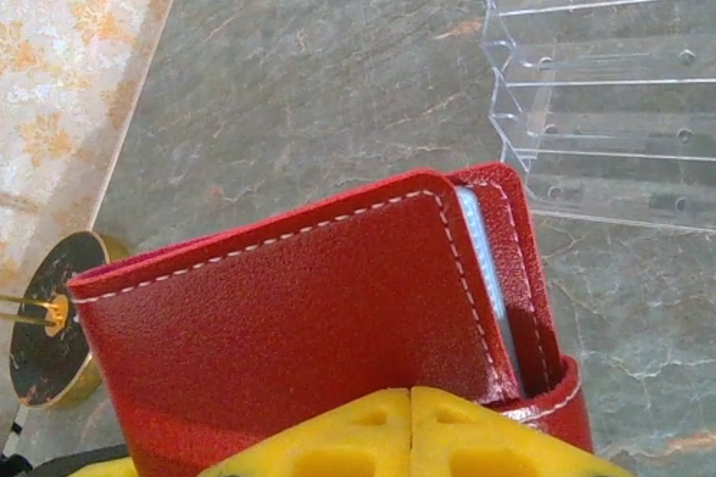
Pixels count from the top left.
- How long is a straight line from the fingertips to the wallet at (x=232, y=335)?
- The fingertips are 1.3 inches from the wallet at (x=232, y=335).
